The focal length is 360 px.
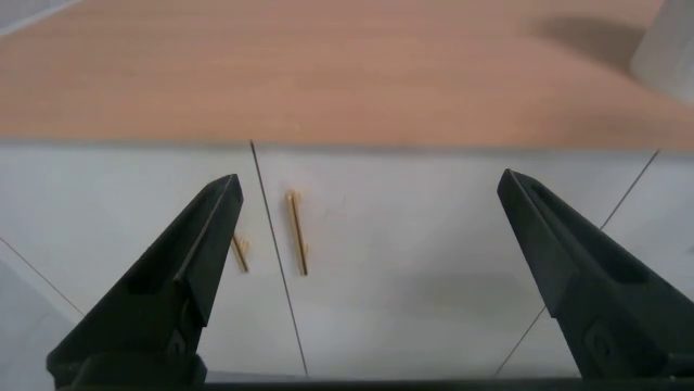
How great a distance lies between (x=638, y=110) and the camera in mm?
364

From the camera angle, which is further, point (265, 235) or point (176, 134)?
point (265, 235)

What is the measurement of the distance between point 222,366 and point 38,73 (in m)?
0.70

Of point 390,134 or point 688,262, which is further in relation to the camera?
point 688,262

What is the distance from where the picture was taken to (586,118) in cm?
34.9

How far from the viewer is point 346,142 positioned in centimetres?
33.2

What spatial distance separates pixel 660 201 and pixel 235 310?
63.2 centimetres

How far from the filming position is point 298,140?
0.33 m

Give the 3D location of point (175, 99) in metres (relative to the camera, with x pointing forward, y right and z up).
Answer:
(0.381, -0.185, 0.111)

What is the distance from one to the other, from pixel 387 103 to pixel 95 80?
13.79 inches

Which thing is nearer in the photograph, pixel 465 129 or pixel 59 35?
pixel 465 129

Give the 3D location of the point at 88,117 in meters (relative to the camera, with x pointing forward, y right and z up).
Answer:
(0.355, -0.262, 0.085)

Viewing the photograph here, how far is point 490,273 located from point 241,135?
385mm

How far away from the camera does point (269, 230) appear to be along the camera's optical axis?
45.7 centimetres

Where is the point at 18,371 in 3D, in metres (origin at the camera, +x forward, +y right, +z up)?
(0.591, -0.552, -0.287)

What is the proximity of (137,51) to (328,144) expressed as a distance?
13.77 inches

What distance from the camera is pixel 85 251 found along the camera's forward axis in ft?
1.70

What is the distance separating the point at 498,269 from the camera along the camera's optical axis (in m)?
0.50

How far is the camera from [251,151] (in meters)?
0.36

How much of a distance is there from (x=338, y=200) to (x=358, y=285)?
0.19 metres

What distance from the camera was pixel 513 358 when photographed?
28.76 inches
